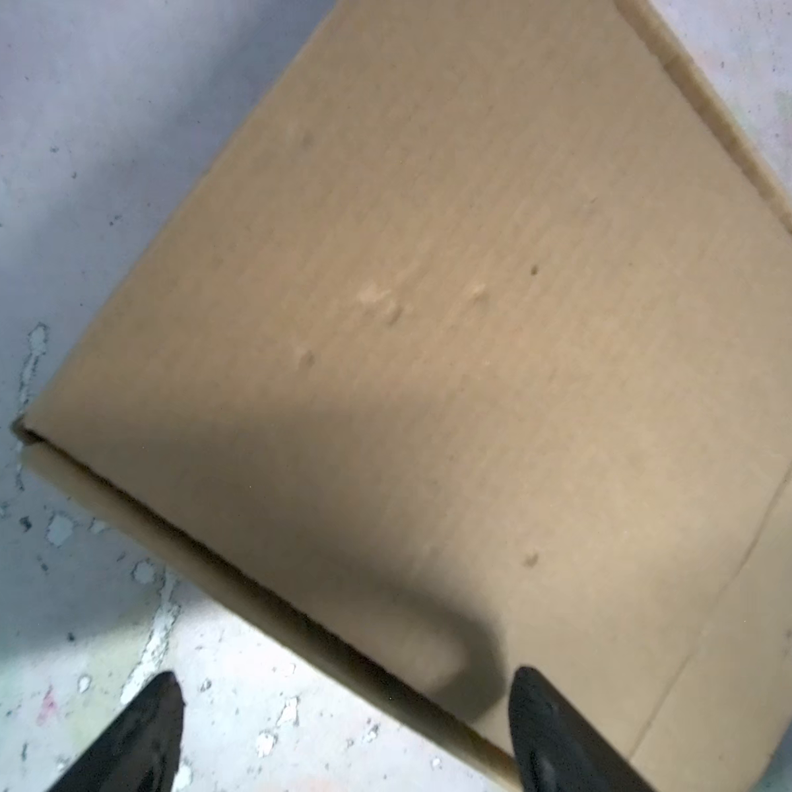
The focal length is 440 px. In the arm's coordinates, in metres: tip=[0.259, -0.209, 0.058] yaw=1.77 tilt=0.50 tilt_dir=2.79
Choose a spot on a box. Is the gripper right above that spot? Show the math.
Box: at (480, 389)
Where the gripper would land: (338, 690)
Error right in the image ≈ 0.032 m
Error up in the image ≈ 0.059 m
Image right, in the arm's axes = (cos(yaw), sin(yaw)) = (cos(1.77), sin(1.77)) = (-0.198, 0.980)
Image up, in the arm's axes = (-sin(yaw), cos(yaw)) = (-0.980, -0.198)
Move = error right * image right + error up * image up = 0.032 * (-0.198, 0.980) + 0.059 * (-0.980, -0.198) = (-0.064, 0.020) m
Target = tip + move = (0.259, -0.209) + (-0.064, 0.020) = (0.195, -0.189) m
Distance to move = sqrt((-0.064)^2 + 0.020^2) = 0.067 m
Lined up (within 0.02 m)? 0.067 >= 0.02, so no
